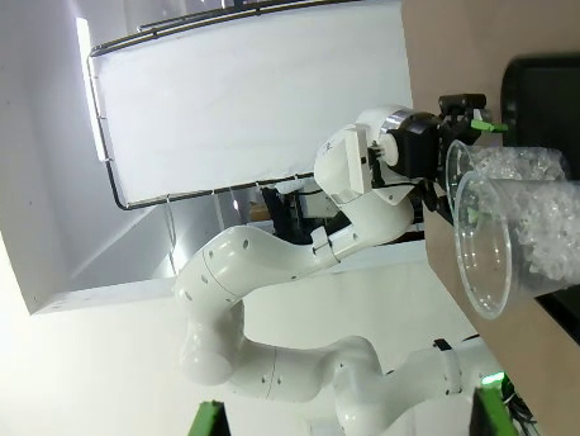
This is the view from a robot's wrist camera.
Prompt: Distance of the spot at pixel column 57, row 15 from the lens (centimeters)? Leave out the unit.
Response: 258.0

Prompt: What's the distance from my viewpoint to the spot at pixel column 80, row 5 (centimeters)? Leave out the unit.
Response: 289.3

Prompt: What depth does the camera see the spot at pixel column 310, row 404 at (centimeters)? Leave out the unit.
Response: 214.6

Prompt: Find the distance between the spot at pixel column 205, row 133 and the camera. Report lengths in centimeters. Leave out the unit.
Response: 237.7

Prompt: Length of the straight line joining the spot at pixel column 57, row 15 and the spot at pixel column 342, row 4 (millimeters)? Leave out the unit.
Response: 1892

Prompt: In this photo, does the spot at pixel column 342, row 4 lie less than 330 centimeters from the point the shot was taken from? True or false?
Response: true

